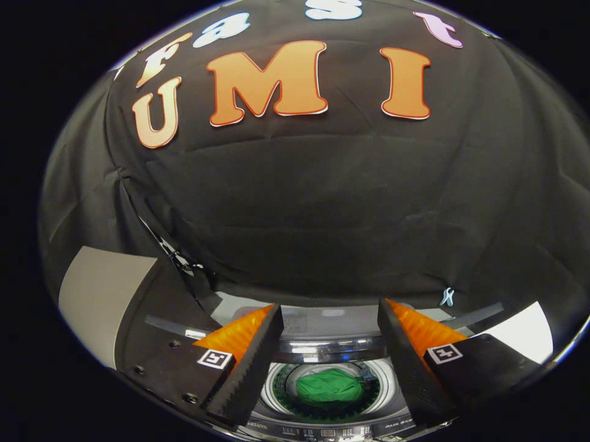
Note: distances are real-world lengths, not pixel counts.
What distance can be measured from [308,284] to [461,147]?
1.039 meters

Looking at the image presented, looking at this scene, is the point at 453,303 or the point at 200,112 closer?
the point at 200,112

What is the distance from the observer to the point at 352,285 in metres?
1.002

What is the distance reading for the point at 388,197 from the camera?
647mm

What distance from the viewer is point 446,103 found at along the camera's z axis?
0.382 metres

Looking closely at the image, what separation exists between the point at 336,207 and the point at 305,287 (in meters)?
0.626

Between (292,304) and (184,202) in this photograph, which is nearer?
(184,202)

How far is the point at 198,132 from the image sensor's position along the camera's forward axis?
2.014ft

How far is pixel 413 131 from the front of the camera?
18.93 inches

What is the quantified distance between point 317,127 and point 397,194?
37.6 cm

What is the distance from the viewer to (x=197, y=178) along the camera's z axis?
2.459 feet

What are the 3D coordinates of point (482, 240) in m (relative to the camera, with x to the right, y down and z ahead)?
(0.848, 0.096, 0.624)

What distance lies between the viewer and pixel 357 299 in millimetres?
1075

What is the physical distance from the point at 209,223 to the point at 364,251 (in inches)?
28.53

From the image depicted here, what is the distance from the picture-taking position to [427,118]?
0.438 meters

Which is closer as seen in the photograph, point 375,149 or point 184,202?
point 375,149

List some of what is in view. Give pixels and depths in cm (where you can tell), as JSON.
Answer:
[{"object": "green garment", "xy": [328, 388]}, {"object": "small pale clip", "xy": [447, 297], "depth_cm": 86.1}, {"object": "top-loading washing machine", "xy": [323, 353]}]

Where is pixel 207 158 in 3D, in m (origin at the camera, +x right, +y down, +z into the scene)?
(-0.338, -0.268, 0.680)
